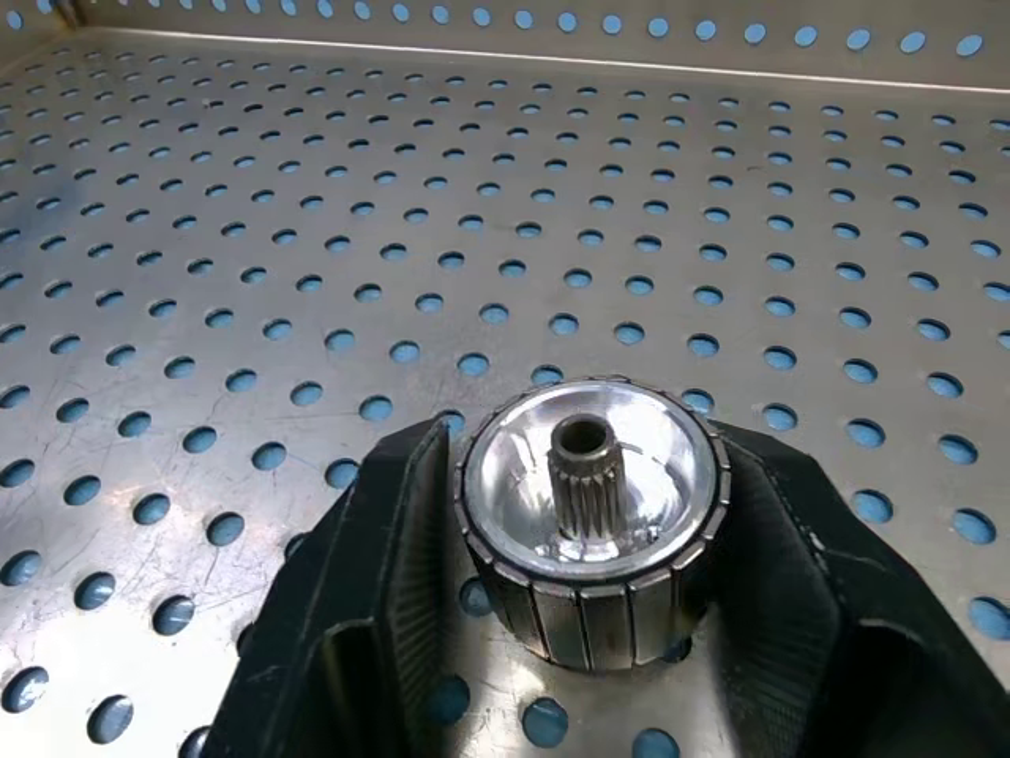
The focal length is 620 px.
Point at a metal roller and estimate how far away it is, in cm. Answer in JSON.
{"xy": [594, 482], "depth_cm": 7.8}
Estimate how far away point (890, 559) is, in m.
0.064
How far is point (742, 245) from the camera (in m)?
0.147
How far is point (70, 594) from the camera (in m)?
0.102
